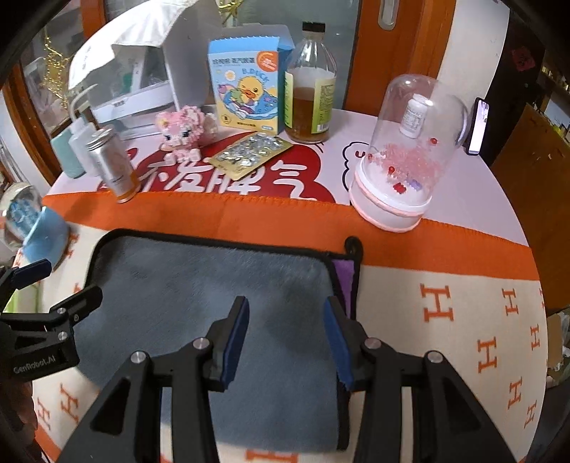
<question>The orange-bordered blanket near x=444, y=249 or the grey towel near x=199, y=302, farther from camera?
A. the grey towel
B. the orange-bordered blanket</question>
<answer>B</answer>
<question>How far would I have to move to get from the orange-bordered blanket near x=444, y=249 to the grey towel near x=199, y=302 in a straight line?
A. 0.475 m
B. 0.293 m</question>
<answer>B</answer>
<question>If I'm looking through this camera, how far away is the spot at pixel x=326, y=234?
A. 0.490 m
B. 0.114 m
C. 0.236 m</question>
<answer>C</answer>
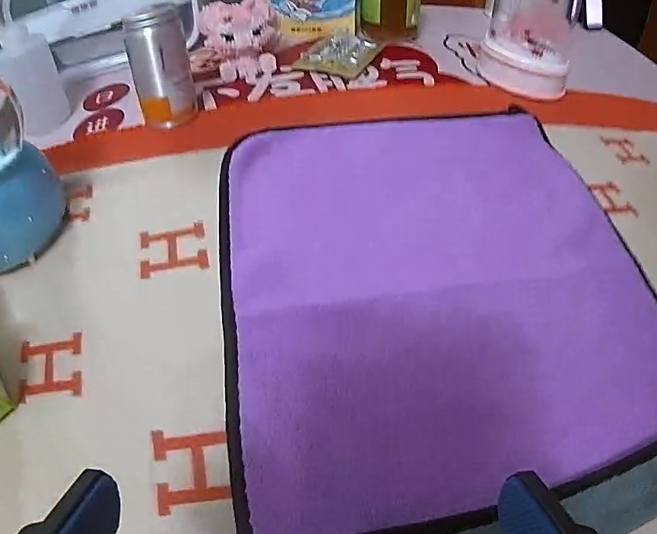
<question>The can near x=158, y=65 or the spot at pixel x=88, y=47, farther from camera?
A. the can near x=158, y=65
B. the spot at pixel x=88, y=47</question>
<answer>B</answer>
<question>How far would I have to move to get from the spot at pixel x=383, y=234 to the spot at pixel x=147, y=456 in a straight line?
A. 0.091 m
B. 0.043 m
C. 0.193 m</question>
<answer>C</answer>
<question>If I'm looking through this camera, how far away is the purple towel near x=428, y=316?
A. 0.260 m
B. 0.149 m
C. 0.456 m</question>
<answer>A</answer>
